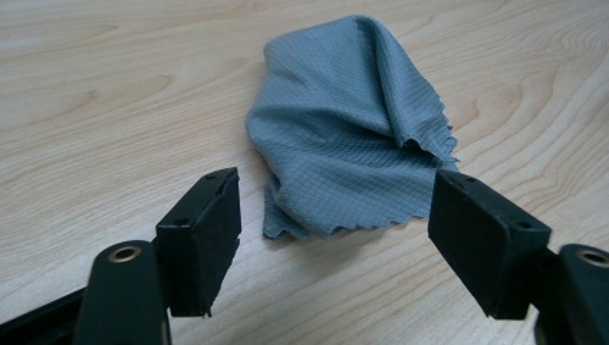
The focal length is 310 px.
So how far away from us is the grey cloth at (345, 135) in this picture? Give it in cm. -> Estimated at 16.6 cm.
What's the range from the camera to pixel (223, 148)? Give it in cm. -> 16.9 cm.
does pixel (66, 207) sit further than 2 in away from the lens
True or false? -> true
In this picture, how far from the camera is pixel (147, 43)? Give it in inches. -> Looks like 8.2 in.
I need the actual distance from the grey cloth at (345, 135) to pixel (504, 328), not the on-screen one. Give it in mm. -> Roughly 114 mm.
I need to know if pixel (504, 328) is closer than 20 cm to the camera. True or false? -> true
